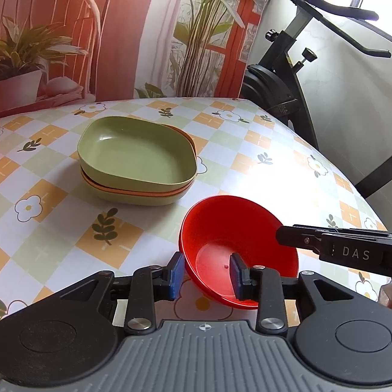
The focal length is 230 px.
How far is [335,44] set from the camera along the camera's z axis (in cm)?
70.3

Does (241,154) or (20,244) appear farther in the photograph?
(241,154)

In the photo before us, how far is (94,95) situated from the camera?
1.784 ft

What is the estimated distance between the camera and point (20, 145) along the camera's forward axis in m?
0.297

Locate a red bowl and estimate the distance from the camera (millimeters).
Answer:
(240, 228), 219 millimeters

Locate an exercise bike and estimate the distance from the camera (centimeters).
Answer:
[285, 85], 73.2 centimeters

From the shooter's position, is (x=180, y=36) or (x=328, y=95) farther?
(x=328, y=95)

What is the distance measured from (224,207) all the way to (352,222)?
304mm

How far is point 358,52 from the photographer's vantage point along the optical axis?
63.3 cm

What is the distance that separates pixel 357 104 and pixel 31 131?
1139mm

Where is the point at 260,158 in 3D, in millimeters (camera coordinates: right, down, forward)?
(121, -72, 412)

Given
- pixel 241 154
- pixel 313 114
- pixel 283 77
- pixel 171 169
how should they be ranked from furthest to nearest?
pixel 313 114 > pixel 283 77 > pixel 241 154 > pixel 171 169

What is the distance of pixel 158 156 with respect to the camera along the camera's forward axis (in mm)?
333

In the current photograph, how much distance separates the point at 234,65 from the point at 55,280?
31.13 inches

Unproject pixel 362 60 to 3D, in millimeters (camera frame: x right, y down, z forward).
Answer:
(704, -598, 637)

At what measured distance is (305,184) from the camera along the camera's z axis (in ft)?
1.289

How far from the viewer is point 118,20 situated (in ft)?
1.337

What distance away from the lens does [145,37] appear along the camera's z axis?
19.27 inches
